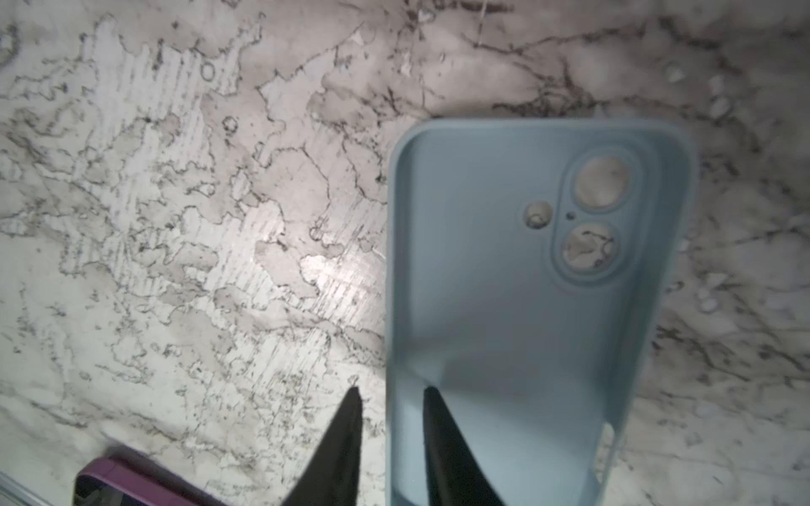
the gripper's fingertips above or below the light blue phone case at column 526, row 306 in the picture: Below.
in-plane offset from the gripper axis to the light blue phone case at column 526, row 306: 1.7 inches right, then 1.2 inches up.
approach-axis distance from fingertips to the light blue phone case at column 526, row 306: 0.4 inches.
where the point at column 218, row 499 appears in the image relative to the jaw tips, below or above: Below.
